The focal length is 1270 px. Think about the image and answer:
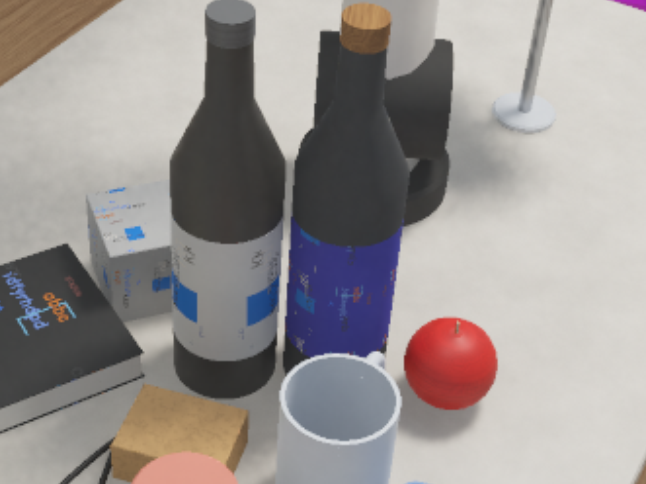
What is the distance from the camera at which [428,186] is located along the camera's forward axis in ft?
3.508

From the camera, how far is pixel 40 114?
1.171m

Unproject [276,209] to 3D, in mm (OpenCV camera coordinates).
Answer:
(-30, -21, 830)

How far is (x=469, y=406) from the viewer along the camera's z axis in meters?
0.933

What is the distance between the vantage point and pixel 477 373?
892 millimetres

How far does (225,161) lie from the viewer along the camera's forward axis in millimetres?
793

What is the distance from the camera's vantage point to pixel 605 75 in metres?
1.280

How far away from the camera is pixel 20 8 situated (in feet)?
8.210

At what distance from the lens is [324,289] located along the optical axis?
858 millimetres

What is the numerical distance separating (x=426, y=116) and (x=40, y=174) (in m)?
0.343

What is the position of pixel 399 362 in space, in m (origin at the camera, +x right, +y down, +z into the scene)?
(0.058, 0.091, 0.962)

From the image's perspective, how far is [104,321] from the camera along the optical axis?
3.084 ft

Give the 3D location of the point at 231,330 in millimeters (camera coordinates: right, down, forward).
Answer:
(-63, 61, 878)
